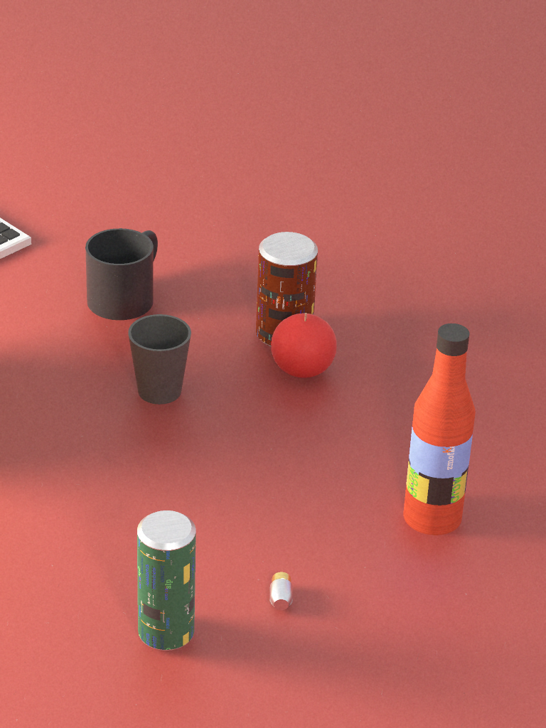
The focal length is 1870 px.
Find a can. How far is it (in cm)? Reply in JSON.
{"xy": [166, 579], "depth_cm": 168.8}
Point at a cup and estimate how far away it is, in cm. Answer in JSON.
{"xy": [159, 356], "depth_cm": 199.6}
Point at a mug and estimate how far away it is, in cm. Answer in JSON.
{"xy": [120, 273], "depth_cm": 213.2}
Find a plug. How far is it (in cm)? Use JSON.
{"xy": [281, 591], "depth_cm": 178.5}
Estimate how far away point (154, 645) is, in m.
1.74
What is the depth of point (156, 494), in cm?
192.5
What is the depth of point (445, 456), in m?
1.83
